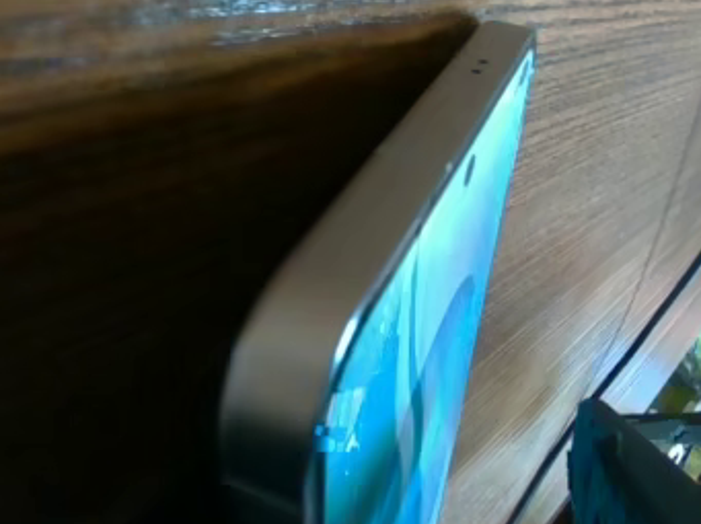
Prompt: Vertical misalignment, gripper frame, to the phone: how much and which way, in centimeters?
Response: On the wrist cam picture, the phone is away from where the fingers aim, vertically, by 4.1cm up.

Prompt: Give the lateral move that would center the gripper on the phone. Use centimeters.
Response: The left/right gap between the gripper fingers and the phone measures 0.4cm left.

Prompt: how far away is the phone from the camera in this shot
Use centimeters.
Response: The phone has a depth from the camera of 4.8cm.

